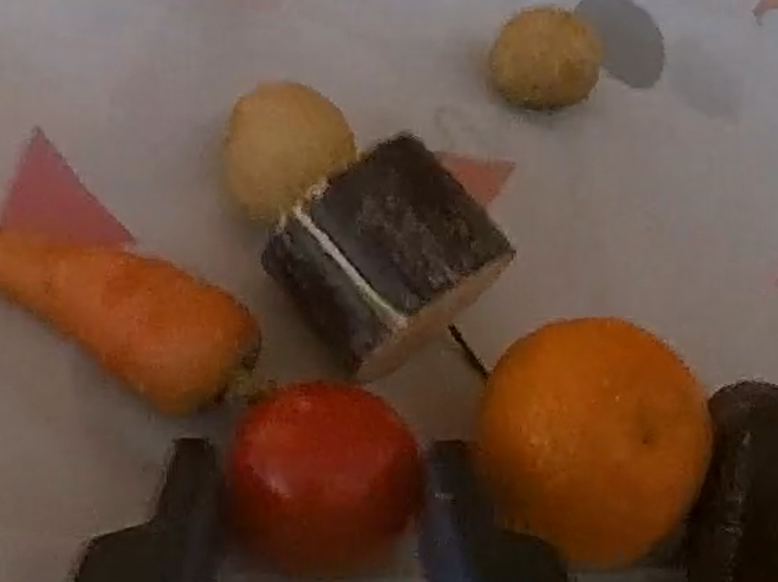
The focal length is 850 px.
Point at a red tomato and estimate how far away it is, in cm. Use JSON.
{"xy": [326, 471], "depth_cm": 11.2}
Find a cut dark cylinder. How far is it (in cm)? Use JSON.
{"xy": [380, 258], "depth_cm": 12.4}
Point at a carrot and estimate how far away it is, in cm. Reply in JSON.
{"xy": [150, 322], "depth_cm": 12.1}
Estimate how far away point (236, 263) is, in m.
0.148
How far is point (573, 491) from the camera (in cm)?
11.6
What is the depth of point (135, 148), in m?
0.155
